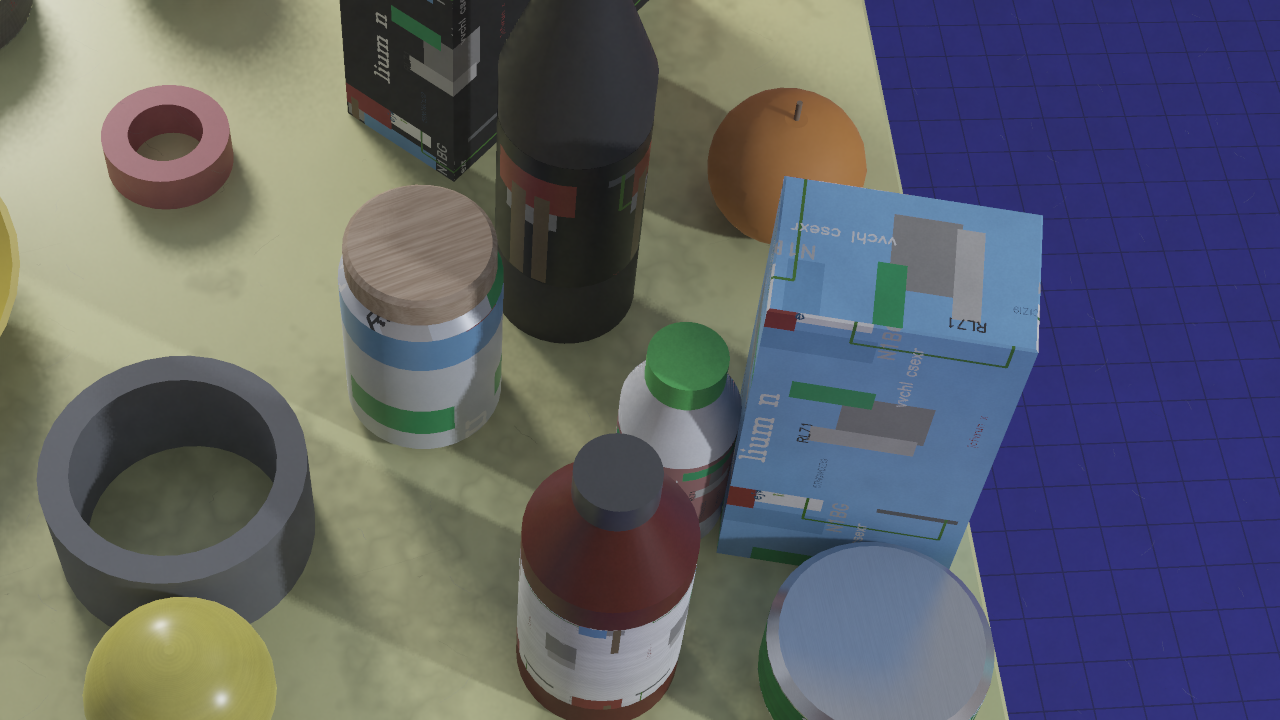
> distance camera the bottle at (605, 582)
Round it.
0.68 meters
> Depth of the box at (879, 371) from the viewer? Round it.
0.69 meters
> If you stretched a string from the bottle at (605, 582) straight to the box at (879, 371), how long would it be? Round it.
0.12 meters
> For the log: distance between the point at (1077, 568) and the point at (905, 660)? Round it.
0.95 meters
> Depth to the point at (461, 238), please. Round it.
0.76 meters
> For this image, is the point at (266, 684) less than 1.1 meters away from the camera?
Yes
